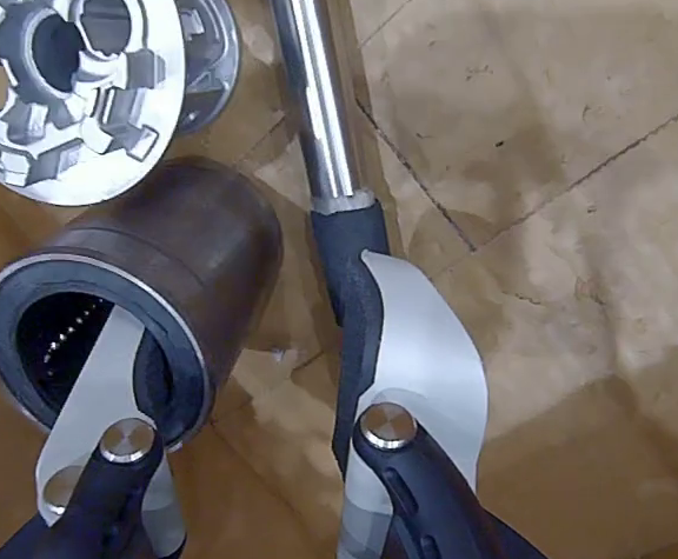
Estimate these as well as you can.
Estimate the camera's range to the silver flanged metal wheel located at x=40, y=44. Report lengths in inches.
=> 4.3
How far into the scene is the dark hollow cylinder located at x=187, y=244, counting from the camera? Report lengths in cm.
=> 12.3
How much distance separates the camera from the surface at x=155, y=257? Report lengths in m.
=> 0.114
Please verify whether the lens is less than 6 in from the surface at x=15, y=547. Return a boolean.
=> True
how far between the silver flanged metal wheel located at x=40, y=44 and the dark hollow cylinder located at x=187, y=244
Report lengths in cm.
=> 4.8
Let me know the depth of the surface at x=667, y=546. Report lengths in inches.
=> 7.1
